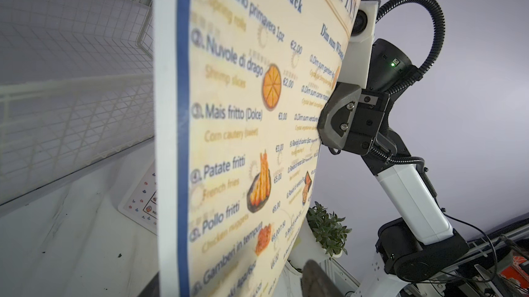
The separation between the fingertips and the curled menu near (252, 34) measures 92 millimetres.
